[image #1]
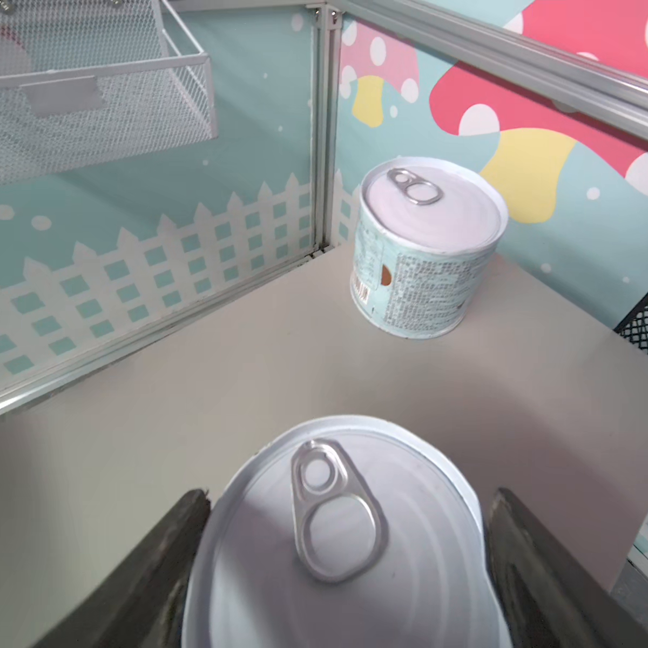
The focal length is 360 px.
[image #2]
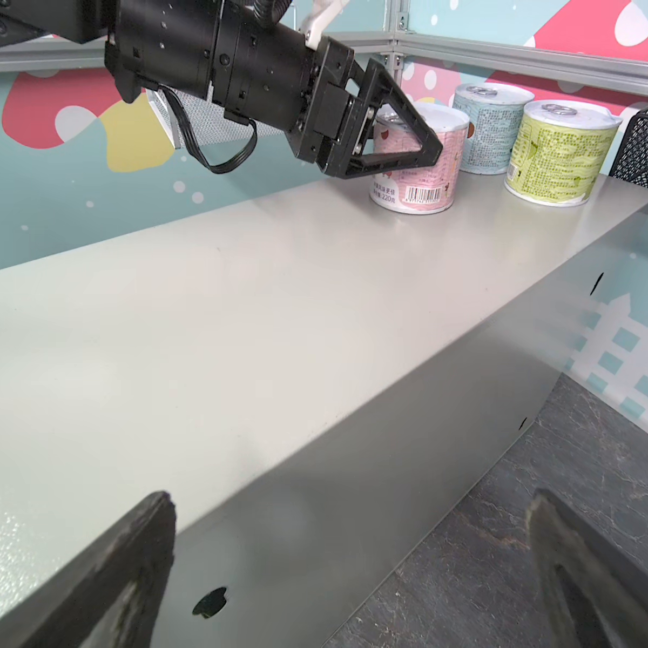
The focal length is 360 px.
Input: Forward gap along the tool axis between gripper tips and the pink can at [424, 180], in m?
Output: Approx. 0.231 m
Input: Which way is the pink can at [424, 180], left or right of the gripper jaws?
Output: Right
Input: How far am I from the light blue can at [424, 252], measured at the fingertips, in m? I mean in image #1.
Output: Approx. 0.106 m
